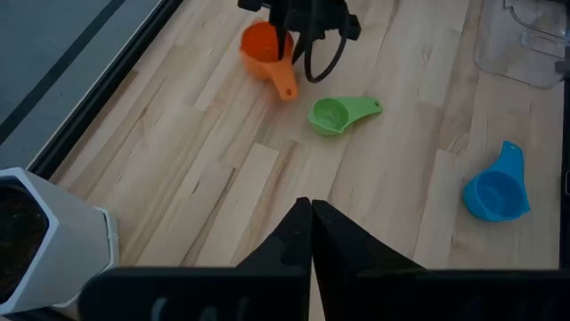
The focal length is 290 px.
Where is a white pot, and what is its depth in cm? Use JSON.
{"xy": [77, 251], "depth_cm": 29.5}
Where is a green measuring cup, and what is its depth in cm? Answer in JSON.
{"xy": [335, 111], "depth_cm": 45.9}
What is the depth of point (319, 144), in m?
0.46
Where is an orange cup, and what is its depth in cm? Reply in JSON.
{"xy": [260, 47], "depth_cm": 47.1}
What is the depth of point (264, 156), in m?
0.44
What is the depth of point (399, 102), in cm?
49.2
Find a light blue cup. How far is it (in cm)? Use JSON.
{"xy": [495, 199], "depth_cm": 41.2}
